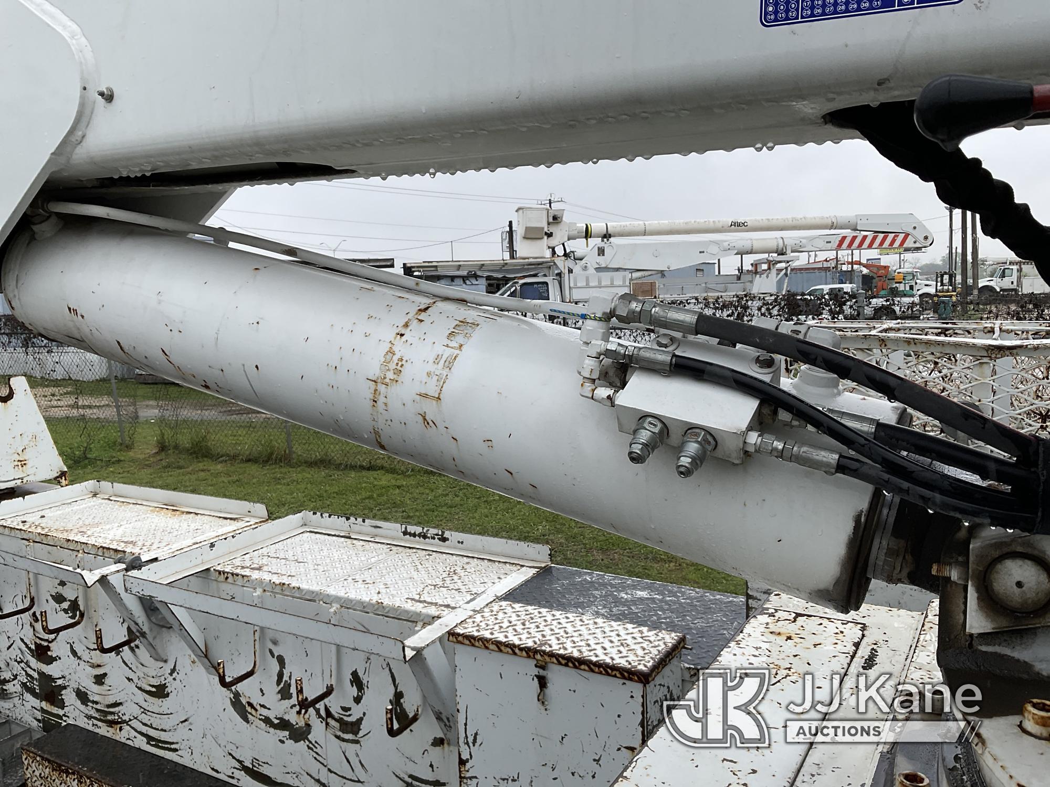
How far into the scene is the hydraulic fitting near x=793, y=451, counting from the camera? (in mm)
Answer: roughly 1074 mm
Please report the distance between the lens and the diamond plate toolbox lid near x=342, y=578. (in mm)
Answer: roughly 1630 mm
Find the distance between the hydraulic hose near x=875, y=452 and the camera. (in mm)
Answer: roughly 1058 mm
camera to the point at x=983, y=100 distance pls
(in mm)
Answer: roughly 950 mm
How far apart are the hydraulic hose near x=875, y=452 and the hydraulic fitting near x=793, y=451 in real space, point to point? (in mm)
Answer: roughly 80 mm
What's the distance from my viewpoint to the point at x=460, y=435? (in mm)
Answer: roughly 1181 mm
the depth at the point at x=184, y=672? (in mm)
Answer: roughly 1666 mm
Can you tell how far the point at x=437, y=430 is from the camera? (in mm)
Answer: roughly 1190 mm
